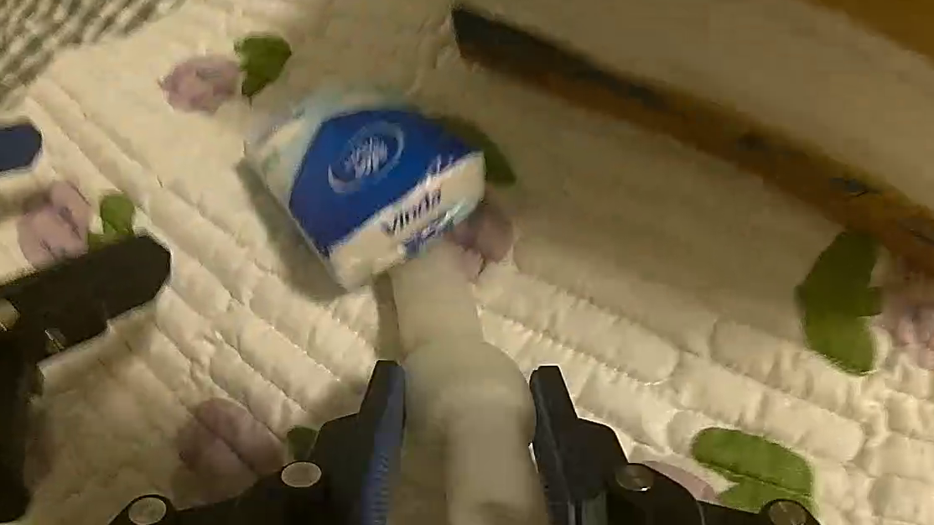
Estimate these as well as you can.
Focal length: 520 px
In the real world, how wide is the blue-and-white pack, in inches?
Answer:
2 inches.
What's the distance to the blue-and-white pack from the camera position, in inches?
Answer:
5 inches.
